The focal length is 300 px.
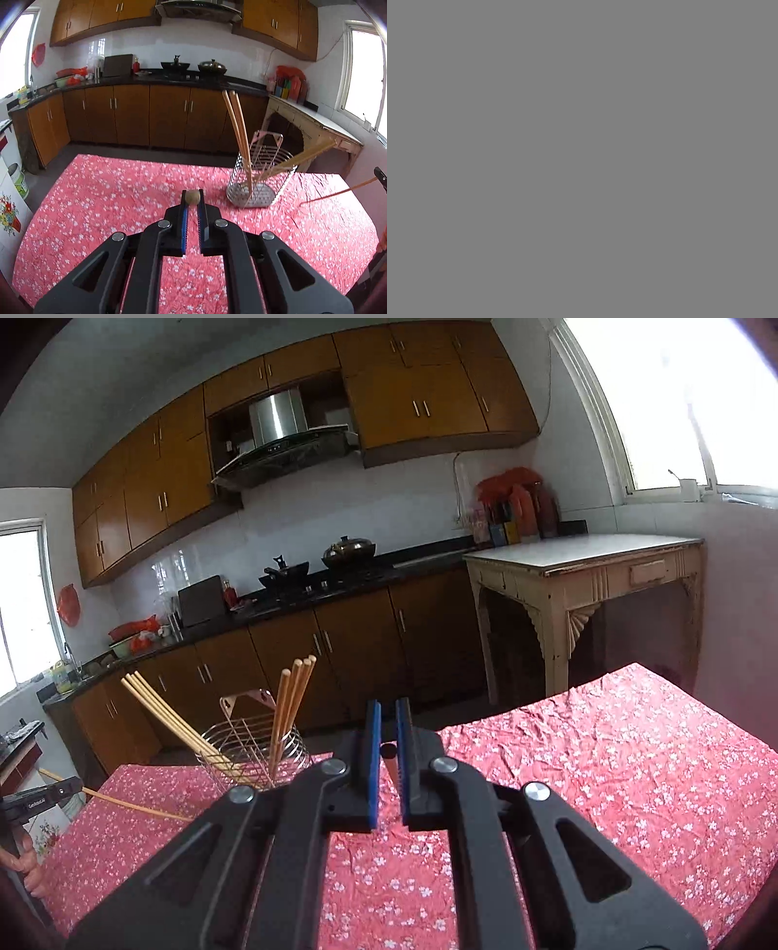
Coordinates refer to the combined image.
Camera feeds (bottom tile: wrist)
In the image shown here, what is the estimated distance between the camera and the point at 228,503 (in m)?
1.555

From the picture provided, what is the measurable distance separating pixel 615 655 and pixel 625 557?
1009 millimetres

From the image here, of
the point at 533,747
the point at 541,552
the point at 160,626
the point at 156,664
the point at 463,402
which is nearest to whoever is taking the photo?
the point at 533,747

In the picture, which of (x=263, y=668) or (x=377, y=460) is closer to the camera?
(x=263, y=668)

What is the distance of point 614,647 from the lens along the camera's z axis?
130.1 cm

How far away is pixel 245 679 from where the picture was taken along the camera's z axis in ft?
4.903

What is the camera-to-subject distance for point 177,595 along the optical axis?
186.2 centimetres

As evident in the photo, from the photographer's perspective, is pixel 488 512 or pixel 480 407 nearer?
pixel 480 407

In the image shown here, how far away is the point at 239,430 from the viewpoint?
5.137 feet

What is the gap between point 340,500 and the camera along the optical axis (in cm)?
178.8

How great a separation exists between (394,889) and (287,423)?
6.408 feet

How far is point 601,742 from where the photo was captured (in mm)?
312

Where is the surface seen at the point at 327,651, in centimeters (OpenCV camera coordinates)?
(-30.3, 8.4, 147.3)

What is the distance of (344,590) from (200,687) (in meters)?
1.041

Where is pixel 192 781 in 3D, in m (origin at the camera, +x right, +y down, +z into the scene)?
(-0.363, 0.272, 0.417)

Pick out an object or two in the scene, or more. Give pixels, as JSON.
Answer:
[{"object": "rack", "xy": [252, 753]}]

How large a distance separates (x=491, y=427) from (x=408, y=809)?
1.880 metres

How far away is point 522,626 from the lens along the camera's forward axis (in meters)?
1.207
